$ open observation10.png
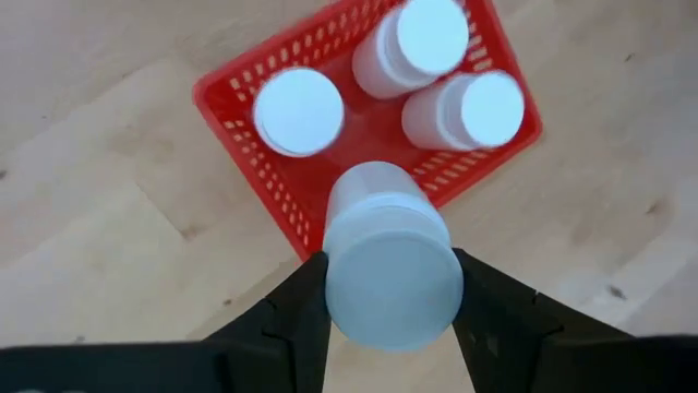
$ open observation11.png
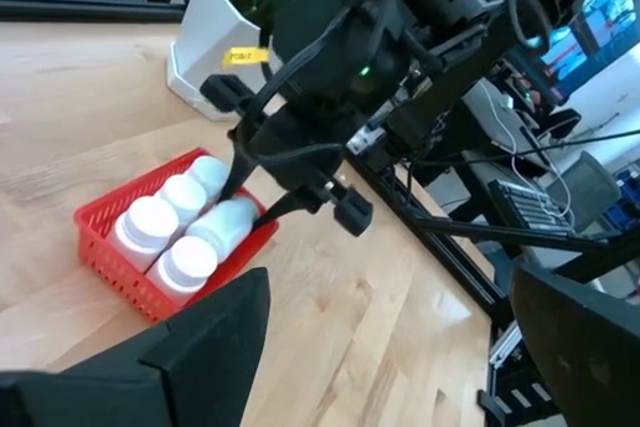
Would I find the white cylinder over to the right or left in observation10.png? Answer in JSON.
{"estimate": "right"}

